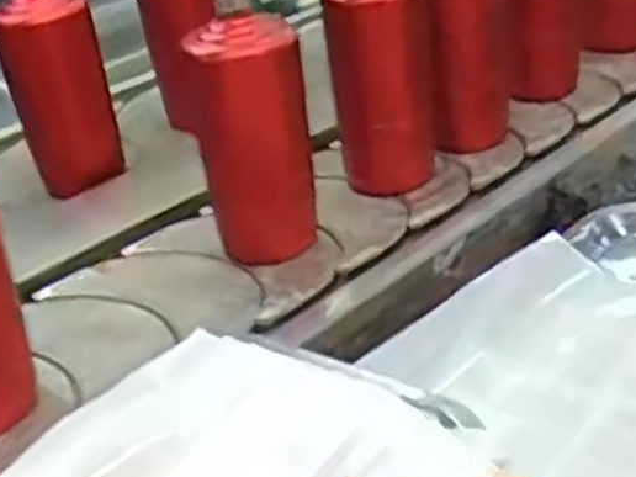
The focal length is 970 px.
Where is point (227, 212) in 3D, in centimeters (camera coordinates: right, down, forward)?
(-6.6, -1.9, 71.3)

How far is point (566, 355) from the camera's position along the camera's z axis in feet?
1.940

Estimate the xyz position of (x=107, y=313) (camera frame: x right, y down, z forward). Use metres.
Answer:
(-0.148, 0.053, 0.687)

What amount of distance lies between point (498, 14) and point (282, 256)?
28.9 centimetres

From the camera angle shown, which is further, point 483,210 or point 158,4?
point 158,4

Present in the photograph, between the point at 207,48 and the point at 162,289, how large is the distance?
17.7cm

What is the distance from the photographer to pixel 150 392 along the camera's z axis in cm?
53.3

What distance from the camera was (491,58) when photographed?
0.819 m

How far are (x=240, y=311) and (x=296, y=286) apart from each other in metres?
0.042

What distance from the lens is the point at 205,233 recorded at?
0.756 m

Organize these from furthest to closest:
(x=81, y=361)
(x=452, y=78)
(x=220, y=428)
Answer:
(x=452, y=78), (x=81, y=361), (x=220, y=428)

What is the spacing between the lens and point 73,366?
0.640 meters

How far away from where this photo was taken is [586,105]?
2.887 feet

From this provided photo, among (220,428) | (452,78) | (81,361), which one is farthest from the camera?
(452,78)

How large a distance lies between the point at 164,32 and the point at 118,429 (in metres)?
0.507

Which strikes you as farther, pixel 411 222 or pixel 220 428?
pixel 411 222

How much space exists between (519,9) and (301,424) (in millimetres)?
491

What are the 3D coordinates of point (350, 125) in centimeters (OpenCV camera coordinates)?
(2.6, -9.1, 76.9)

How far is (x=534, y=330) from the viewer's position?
61.1 cm

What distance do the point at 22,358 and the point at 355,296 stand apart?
0.220 metres

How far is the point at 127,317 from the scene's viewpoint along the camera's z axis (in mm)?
682

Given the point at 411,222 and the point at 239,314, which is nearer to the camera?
the point at 239,314

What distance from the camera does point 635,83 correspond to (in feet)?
2.960
